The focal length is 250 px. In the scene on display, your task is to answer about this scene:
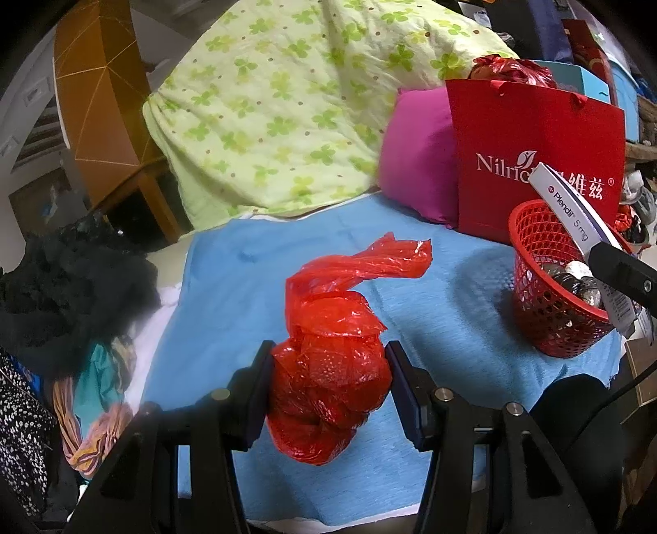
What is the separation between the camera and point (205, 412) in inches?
2.47

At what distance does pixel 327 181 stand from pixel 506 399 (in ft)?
2.931

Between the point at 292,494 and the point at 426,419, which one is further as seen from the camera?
the point at 292,494

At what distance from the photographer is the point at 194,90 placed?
766mm

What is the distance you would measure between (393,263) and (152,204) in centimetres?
113.2

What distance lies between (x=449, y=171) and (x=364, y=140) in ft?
1.894

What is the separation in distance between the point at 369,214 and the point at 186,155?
819 millimetres

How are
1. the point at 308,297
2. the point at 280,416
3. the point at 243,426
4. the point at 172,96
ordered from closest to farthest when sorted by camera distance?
the point at 243,426 < the point at 280,416 < the point at 308,297 < the point at 172,96

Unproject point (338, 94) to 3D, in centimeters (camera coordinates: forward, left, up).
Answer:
(83.6, -4.4, 77.7)

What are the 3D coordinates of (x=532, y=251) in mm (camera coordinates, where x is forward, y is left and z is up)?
(312, -337, 50)

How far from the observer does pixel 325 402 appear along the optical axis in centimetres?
8.0

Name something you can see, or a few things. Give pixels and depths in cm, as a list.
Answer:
- pale green clover-print quilt (279, 103): 85.1 cm
- crumpled red plastic bag (329, 382): 8.0 cm
- magenta cushion (415, 152): 51.2 cm
- light blue cloth (246, 296): 55.0 cm

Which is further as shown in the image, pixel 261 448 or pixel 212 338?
pixel 212 338

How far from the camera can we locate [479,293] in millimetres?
355

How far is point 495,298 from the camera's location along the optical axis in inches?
13.24

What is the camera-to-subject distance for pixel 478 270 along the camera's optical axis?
1.296ft

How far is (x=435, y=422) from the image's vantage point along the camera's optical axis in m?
0.065

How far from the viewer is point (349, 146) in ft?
3.032
